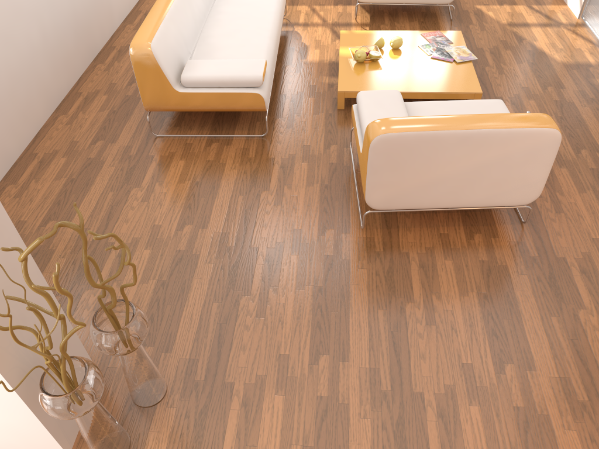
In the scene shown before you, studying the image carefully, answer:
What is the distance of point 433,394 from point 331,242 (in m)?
0.97

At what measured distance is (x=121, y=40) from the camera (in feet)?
15.5

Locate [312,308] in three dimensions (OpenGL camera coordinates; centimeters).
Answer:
(6, -41, -249)

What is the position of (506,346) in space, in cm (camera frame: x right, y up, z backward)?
(93, -54, -231)

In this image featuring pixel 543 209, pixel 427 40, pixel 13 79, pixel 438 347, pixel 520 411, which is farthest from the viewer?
pixel 427 40

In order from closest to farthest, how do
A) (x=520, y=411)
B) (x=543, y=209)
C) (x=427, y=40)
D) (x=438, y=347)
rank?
(x=520, y=411), (x=438, y=347), (x=543, y=209), (x=427, y=40)

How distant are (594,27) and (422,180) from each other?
3.08 meters

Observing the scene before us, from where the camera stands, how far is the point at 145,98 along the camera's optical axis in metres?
3.37

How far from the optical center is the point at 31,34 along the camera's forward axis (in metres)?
3.56

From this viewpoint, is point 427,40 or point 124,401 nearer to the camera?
point 124,401

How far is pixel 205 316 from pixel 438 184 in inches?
52.0

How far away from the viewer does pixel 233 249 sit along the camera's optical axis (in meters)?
2.79

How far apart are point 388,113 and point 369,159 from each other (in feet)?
1.83

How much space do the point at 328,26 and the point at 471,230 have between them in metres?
2.78

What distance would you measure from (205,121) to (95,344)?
87.2 inches

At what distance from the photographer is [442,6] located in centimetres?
506

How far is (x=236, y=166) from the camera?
10.9ft

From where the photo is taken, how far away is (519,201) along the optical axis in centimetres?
269

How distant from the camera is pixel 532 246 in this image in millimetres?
2743

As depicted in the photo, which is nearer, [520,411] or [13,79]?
[520,411]

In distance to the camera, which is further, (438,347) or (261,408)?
(438,347)

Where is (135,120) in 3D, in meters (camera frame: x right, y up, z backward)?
(-1.18, 0.75, -3.74)

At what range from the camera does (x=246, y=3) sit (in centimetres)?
431
